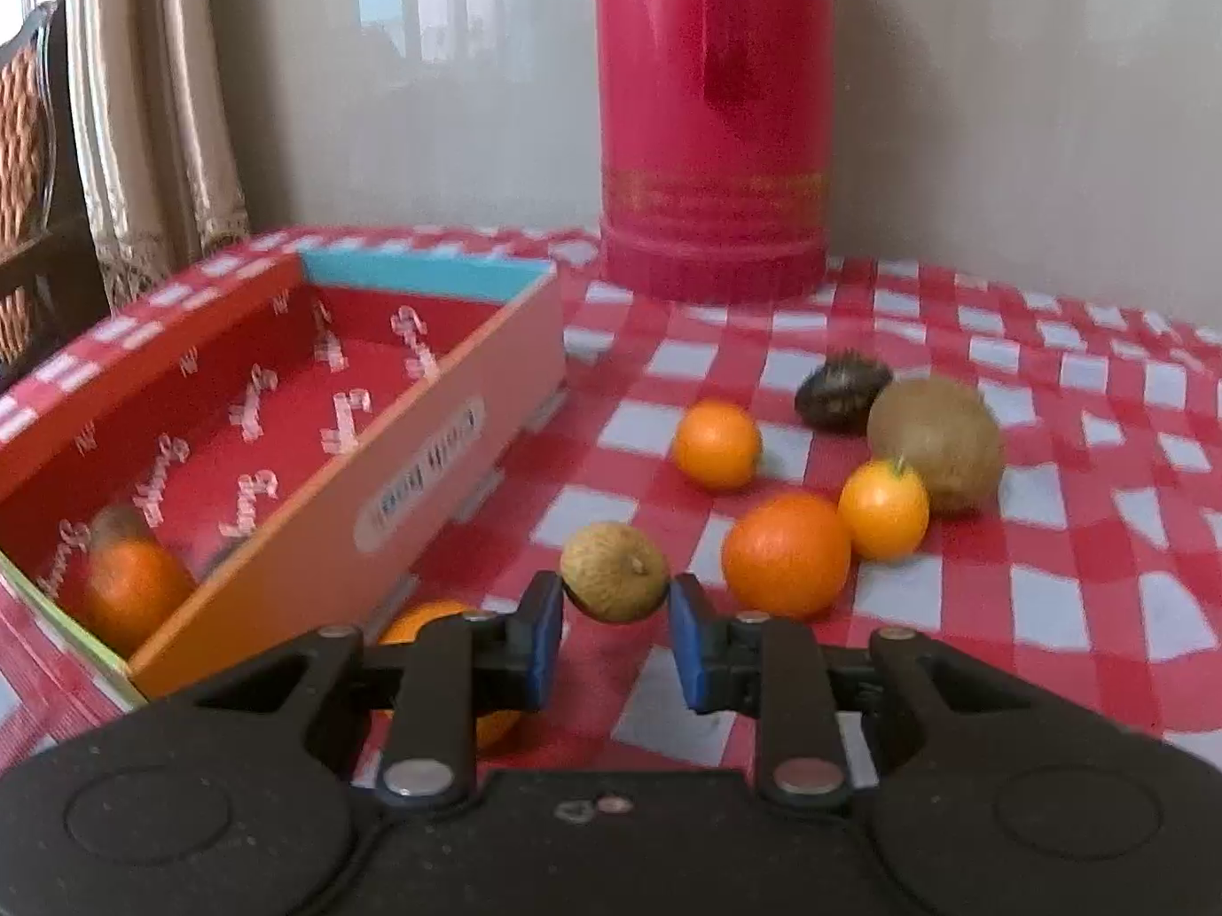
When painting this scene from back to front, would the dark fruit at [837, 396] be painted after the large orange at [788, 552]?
No.
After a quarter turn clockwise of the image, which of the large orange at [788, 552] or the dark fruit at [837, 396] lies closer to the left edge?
The large orange.
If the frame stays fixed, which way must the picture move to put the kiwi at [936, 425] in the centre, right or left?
Left.
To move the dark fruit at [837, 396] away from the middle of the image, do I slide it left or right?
Right.
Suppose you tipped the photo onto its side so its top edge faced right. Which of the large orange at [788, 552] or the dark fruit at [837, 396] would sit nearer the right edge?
The dark fruit.
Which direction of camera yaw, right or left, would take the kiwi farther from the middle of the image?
Left.
